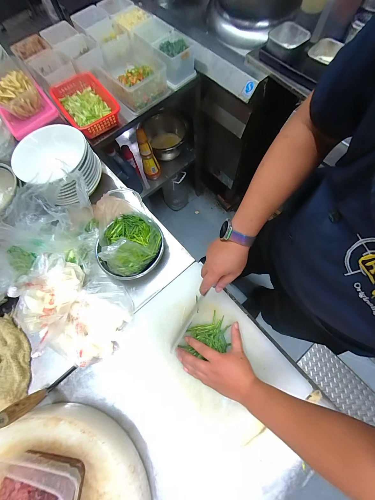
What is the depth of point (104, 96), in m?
0.676
